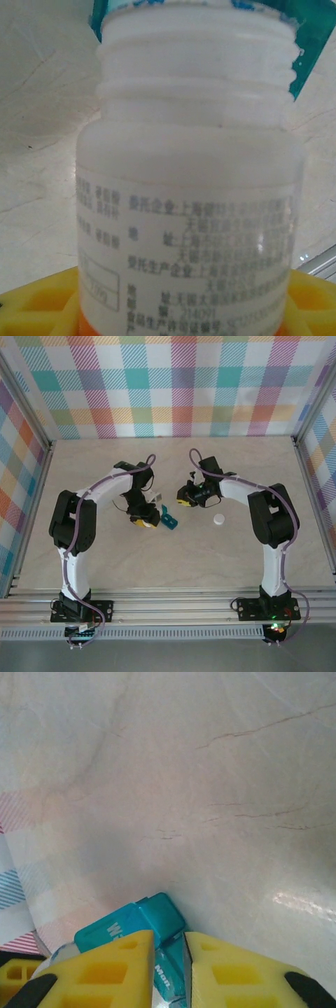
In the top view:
distance between the white bottle seen at x=188, y=210 and the spot at x=170, y=103:
20 mm.
viewer distance to the teal containers seen at x=311, y=42:
102 mm.
the spot at x=18, y=79 observed depth:
97 mm.
depth of the white bottle seen at x=188, y=210:
48 mm.
measured depth of the spot at x=213, y=238:
49 mm.
the spot at x=50, y=101 observed depth:
104 mm.
